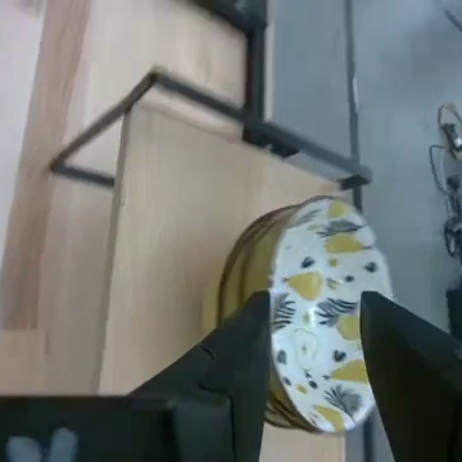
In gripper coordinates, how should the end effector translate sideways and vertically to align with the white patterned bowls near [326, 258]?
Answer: Right by 2.0 cm / down by 5.0 cm
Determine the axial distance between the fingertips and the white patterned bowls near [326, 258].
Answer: Approx. 14.1 cm
